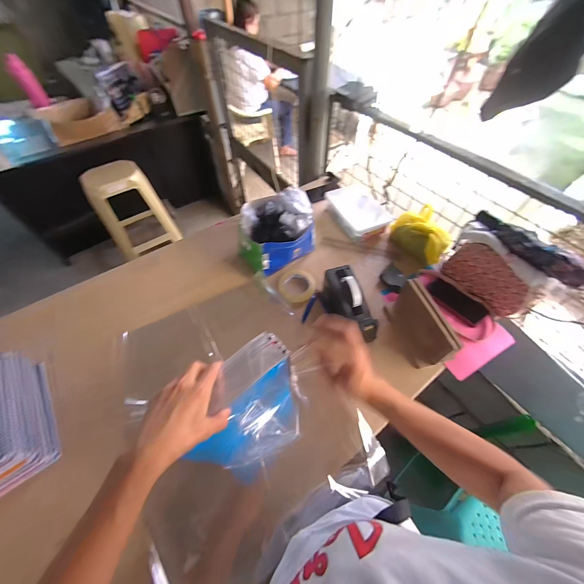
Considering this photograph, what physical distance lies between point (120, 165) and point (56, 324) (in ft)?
5.18

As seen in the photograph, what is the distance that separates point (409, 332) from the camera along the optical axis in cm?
67.0

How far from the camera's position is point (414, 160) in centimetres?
83.4

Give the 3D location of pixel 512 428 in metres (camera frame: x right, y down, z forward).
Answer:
(0.862, 0.534, 0.990)

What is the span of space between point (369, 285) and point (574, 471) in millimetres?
965

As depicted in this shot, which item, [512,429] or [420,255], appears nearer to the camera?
[420,255]

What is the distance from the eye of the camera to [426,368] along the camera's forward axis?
0.66 metres

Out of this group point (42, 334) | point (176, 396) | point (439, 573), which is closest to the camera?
point (439, 573)

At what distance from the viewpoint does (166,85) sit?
182.2cm

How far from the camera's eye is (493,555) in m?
0.19

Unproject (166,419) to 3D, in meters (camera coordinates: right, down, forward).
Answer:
(-0.140, 0.142, 0.281)

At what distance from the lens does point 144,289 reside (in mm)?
896

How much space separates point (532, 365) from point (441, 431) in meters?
0.74

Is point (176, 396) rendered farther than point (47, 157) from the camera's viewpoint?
No

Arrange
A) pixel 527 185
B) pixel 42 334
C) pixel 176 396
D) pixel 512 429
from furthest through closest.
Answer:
1. pixel 512 429
2. pixel 42 334
3. pixel 527 185
4. pixel 176 396

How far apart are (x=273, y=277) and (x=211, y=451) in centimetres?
47.8

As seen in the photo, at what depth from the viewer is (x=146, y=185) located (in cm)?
187.7

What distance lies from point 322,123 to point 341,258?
0.59 metres

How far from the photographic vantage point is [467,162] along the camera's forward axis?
0.69m

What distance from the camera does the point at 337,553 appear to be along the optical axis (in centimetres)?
21.6

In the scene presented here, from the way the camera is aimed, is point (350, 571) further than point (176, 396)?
No

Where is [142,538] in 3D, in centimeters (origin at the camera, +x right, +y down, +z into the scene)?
(-30.0, 49.6, 50.8)

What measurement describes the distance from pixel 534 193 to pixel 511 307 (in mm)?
295
